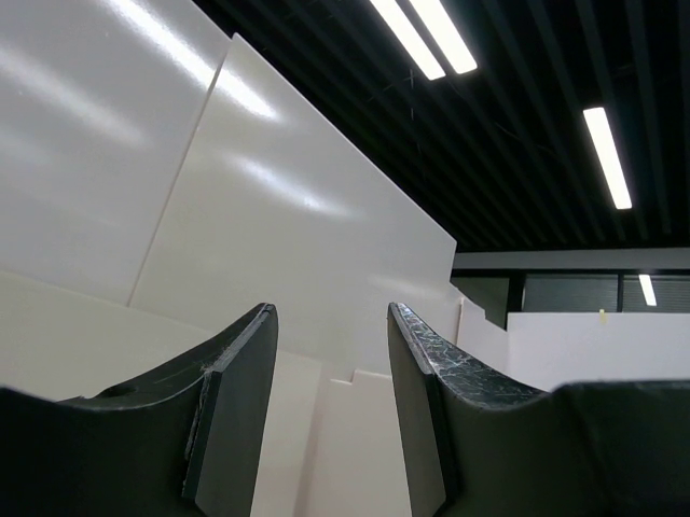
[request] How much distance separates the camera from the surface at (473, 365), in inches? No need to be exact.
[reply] Approx. 3 inches.
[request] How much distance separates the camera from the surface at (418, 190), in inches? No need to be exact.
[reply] Approx. 133 inches.
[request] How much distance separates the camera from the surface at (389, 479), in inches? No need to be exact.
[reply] Approx. 37 inches.
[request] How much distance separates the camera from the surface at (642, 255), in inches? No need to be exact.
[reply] Approx. 138 inches.
